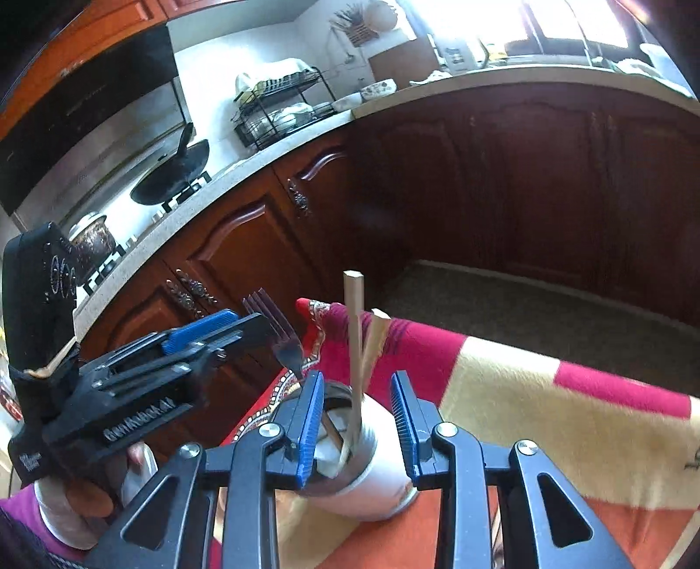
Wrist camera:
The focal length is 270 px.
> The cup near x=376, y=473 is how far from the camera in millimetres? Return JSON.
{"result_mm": 149}
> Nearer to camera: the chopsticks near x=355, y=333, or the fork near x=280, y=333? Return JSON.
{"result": "chopsticks"}
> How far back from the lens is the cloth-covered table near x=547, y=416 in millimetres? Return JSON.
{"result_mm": 168}
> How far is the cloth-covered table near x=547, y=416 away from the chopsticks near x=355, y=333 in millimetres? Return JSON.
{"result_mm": 181}
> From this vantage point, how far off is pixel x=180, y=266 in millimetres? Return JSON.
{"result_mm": 578}
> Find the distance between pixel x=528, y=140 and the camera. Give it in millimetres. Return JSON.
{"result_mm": 501}
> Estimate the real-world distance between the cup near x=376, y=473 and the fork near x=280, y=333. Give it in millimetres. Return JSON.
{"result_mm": 114}
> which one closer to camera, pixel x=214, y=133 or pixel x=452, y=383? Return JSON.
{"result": "pixel x=452, y=383"}
